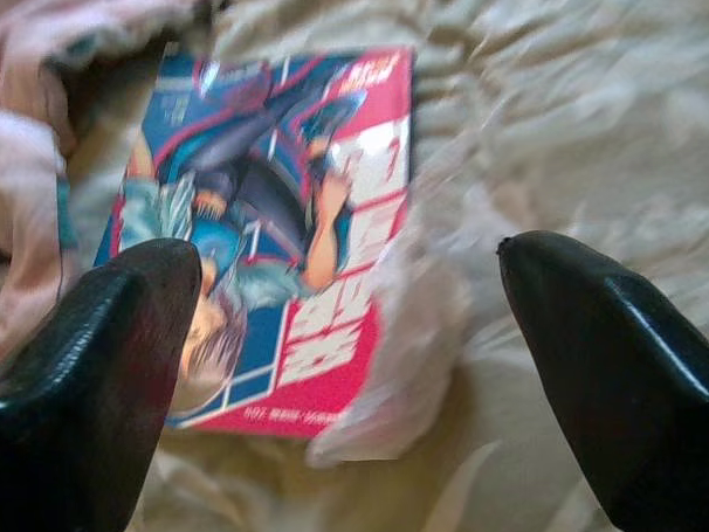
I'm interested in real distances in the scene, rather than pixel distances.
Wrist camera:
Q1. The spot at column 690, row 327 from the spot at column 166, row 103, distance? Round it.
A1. 0.28m

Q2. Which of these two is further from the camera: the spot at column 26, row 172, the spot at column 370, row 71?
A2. The spot at column 370, row 71

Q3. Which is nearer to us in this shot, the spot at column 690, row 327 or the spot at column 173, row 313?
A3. The spot at column 690, row 327

